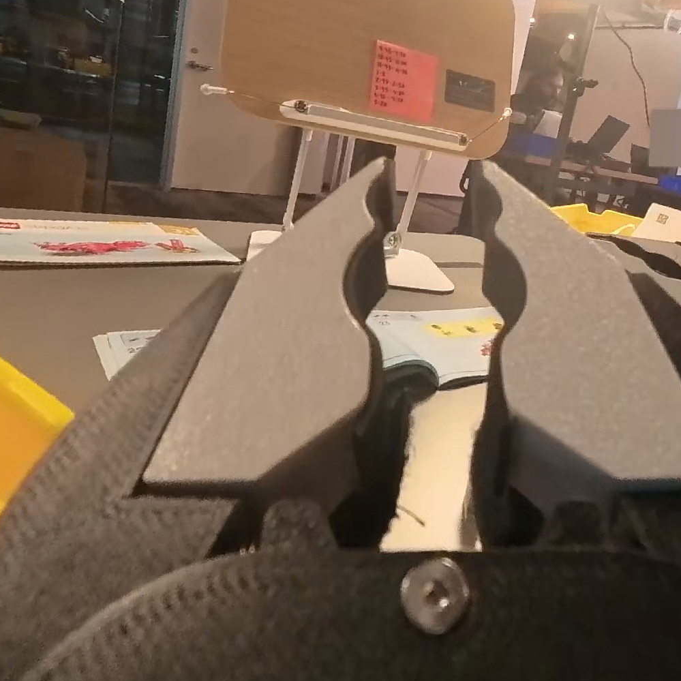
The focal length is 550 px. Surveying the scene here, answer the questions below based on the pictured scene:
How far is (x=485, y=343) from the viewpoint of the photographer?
47.6 centimetres

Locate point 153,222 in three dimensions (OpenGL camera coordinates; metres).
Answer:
(-0.206, 0.140, -0.659)

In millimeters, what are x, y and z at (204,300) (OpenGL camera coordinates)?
(-21, 7, -95)

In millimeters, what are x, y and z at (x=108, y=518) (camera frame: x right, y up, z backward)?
(-24, -18, -71)

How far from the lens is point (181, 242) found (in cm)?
59.7

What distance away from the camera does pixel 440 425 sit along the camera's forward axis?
350mm

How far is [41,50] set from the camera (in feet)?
13.211

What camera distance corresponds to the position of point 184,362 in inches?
3.38

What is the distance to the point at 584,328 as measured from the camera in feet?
0.263

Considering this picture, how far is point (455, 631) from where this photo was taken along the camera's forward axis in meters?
0.055

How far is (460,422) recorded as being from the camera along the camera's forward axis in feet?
1.165

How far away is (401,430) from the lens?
336 mm
